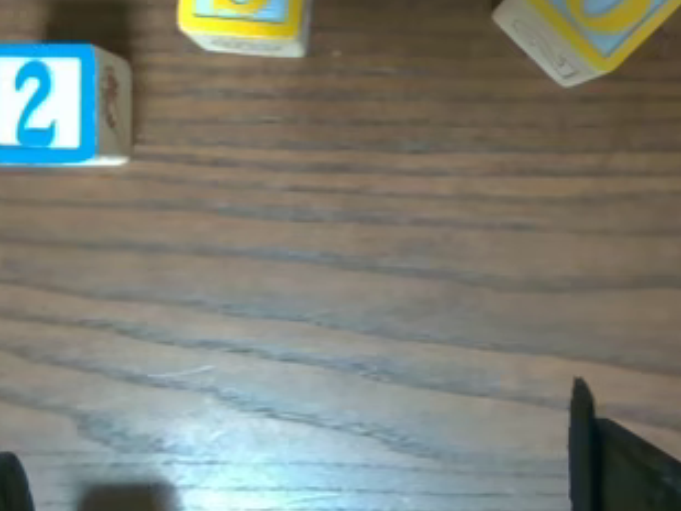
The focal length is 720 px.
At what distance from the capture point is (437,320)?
0.209 meters

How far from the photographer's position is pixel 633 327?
0.208 meters

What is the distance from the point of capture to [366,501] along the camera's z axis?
0.706 feet

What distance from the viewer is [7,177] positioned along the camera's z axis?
0.672 feet

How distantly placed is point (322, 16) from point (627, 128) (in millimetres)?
89

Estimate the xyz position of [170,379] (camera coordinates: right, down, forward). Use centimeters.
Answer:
(-5.1, 3.7, 21.2)

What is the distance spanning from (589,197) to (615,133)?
0.019 m

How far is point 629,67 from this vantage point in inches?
7.87

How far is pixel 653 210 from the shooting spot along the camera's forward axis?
0.204 meters

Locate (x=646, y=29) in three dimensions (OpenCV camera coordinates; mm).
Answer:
(70, -52, 169)

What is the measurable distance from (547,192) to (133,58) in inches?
4.86

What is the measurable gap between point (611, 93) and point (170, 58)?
0.404 feet

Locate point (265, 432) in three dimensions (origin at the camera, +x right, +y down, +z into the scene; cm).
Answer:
(-2.3, 5.3, 21.3)

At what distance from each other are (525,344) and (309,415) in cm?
6.6

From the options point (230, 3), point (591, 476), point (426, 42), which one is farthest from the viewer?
point (426, 42)

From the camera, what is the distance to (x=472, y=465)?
0.214 m

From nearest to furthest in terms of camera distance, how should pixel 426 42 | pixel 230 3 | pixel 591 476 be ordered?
pixel 591 476
pixel 230 3
pixel 426 42

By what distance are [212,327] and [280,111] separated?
0.066 metres

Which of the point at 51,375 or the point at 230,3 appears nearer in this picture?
the point at 230,3

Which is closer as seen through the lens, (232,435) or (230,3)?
(230,3)

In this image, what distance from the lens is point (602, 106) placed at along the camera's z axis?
0.660ft

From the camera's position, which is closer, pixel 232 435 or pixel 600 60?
pixel 600 60

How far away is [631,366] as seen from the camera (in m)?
0.210
